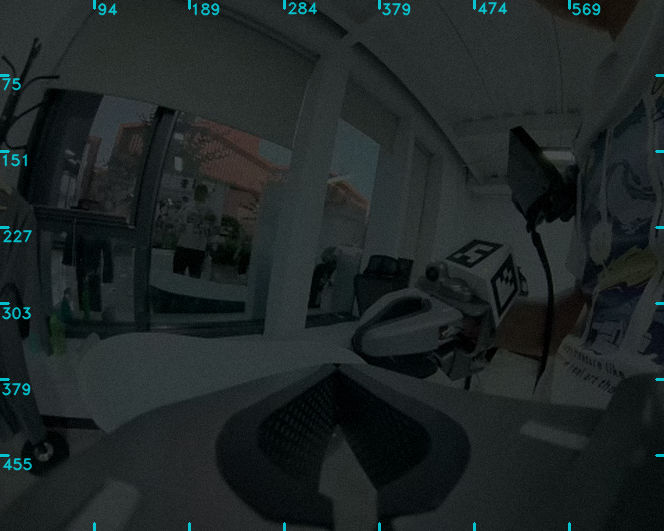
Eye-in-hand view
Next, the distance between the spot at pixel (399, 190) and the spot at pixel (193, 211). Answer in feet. Around 5 feet.
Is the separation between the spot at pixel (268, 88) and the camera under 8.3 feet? Yes.
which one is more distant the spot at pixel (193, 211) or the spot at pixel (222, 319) The spot at pixel (222, 319).
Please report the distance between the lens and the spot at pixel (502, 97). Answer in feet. Around 4 feet.
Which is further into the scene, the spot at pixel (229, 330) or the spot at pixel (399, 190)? The spot at pixel (399, 190).
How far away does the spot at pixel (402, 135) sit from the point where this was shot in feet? Around 6 feet.
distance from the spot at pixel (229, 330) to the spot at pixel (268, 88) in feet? Around 5 feet.
